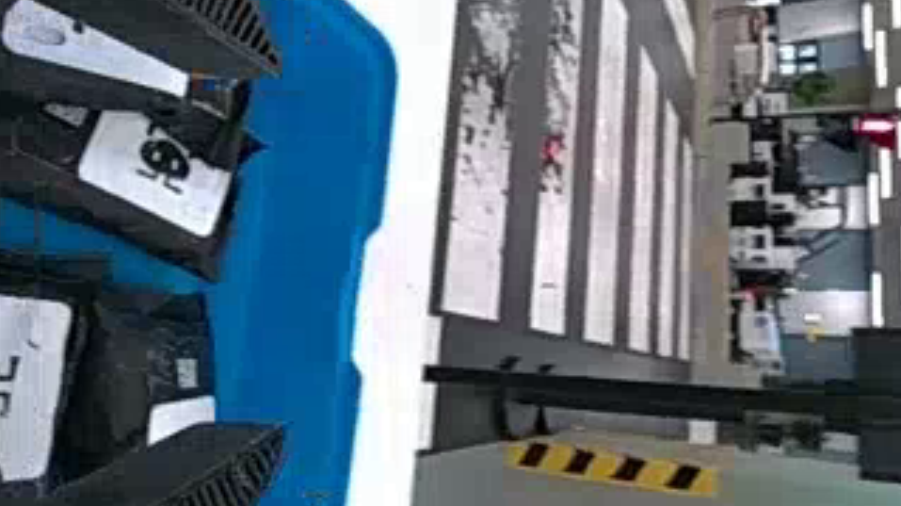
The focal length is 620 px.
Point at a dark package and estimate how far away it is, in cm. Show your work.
Position in the image: (145, 371)
Edge pixels: (74, 385), (213, 385)
Span in pixels = 213 - 74 = 139 px
Physical span: about 6.3 cm
Depth = focal length * physical span / span in pixels = 620 * 6.3 / 139 = 28.1 cm
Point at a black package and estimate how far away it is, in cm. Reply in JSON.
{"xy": [128, 171], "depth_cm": 27.2}
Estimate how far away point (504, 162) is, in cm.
239.4
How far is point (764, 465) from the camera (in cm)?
216.5
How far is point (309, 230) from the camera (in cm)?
36.7
